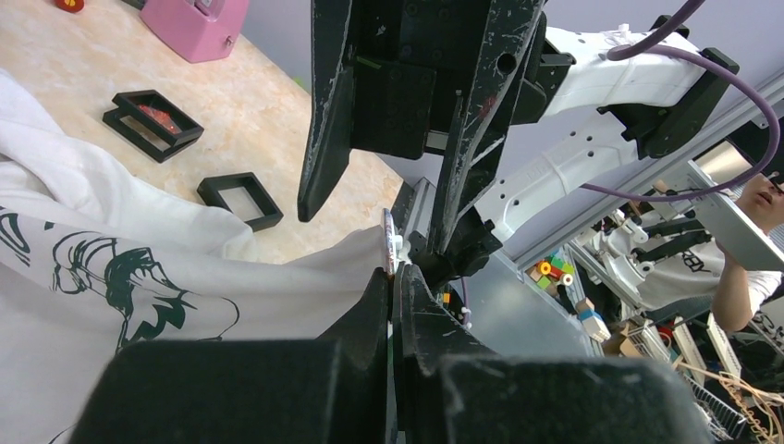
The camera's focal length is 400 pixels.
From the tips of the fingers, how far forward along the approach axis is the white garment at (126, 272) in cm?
3.2 cm or so.
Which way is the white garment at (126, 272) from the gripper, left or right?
It's left for the white garment at (126, 272).
